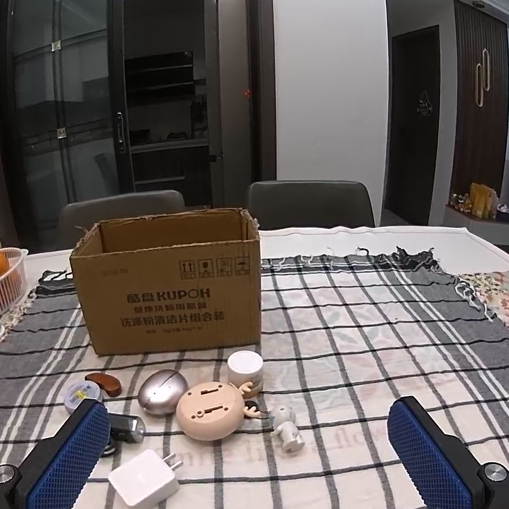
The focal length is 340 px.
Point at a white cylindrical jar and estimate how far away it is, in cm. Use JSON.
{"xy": [245, 369], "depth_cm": 36.3}
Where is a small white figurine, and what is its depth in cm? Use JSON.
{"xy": [287, 428], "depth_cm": 31.4}
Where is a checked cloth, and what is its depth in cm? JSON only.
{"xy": [297, 502], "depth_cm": 26.3}
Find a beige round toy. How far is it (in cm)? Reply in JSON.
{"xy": [206, 411], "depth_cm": 32.0}
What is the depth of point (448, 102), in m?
2.17
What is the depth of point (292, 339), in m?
0.47
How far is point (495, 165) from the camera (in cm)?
229.7
